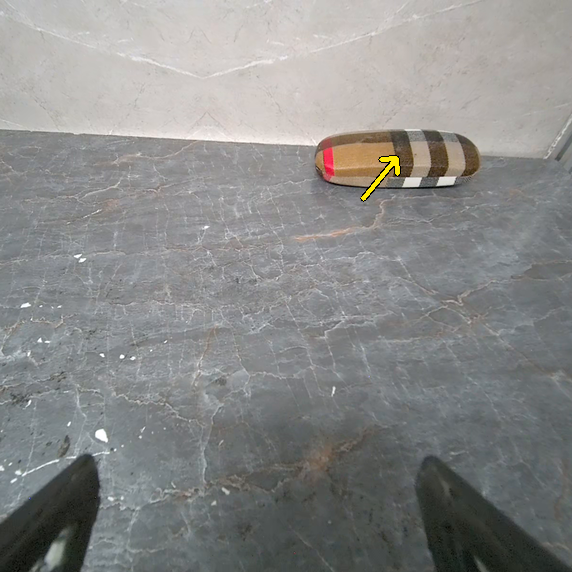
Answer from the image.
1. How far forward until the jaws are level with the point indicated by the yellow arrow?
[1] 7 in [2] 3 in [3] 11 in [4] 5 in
3
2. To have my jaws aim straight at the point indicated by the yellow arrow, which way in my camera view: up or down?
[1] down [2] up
2
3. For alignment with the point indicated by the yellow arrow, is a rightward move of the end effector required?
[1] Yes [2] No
1
